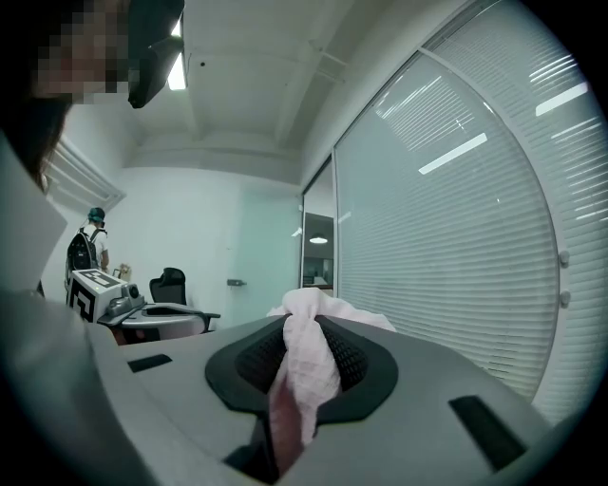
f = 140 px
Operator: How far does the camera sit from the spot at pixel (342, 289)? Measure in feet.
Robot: ~3.2 feet
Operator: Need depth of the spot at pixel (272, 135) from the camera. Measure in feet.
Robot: ~7.3 feet
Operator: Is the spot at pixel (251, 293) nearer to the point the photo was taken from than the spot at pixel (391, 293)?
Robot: no
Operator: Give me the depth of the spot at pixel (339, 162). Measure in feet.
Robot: ~3.8 feet
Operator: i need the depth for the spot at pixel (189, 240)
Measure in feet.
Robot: ~5.2 feet
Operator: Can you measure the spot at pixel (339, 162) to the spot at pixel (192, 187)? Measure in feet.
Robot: ~6.5 feet
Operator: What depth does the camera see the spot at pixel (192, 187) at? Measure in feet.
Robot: ~5.5 feet
